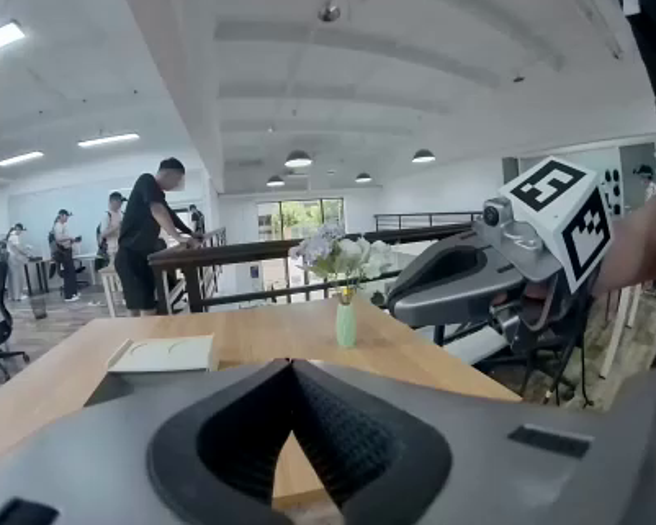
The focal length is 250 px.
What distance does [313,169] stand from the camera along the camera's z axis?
20.127 feet

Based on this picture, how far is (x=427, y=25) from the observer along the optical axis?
2.59 m

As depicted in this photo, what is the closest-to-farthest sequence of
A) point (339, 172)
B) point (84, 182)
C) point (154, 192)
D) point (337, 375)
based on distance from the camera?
point (337, 375) < point (154, 192) < point (84, 182) < point (339, 172)

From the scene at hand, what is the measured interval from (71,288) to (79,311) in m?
1.07

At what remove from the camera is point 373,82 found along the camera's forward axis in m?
3.93

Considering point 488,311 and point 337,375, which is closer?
point 337,375

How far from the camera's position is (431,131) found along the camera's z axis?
5591mm

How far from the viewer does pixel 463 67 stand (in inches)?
139.78

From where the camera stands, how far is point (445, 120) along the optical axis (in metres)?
5.33

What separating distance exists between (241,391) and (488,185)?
6843mm

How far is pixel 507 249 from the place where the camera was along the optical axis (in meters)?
0.18

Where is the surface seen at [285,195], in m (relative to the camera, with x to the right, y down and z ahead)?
(-1.101, -1.768, 6.259)

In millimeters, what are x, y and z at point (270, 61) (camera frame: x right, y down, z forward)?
(-814, -3158, 3081)

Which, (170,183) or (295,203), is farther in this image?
(295,203)

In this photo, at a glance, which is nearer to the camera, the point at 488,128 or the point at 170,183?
the point at 170,183

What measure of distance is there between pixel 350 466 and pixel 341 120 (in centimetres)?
584.2

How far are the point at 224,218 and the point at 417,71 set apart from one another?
557.5 centimetres

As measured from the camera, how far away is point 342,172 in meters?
6.32

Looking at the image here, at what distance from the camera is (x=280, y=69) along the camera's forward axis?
10.853ft

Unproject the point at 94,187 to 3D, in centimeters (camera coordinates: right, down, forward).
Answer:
(-496.4, -154.4, 374.2)

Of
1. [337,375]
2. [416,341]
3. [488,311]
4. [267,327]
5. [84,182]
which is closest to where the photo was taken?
[337,375]

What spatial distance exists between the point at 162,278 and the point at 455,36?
487.2 centimetres

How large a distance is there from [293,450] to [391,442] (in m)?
0.41
